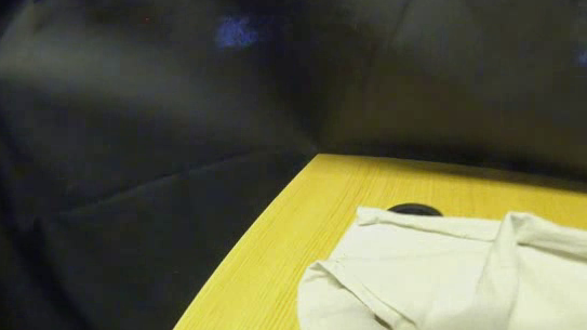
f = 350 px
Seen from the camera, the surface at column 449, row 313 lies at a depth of 17 centimetres.
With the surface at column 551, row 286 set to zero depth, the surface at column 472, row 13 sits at 9 centimetres.
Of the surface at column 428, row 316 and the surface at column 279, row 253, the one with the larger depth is the surface at column 279, row 253.
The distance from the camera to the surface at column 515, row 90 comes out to 28 centimetres.
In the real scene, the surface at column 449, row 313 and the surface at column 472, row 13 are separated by 28 centimetres, point to point.
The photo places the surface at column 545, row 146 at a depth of 29 centimetres.
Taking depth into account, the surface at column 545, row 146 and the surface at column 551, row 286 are 20 centimetres apart.
